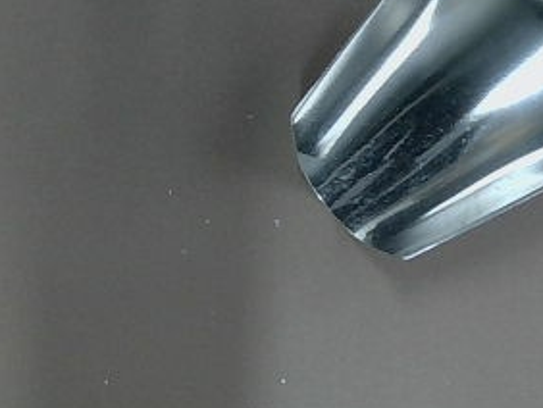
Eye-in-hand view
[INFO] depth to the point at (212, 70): 355 mm
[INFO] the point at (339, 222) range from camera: 348 mm
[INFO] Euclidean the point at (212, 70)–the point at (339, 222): 77 mm
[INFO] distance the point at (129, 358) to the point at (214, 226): 62 mm
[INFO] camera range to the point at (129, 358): 362 mm
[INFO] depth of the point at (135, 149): 360 mm
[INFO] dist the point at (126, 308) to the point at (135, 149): 63 mm
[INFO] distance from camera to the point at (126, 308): 362 mm
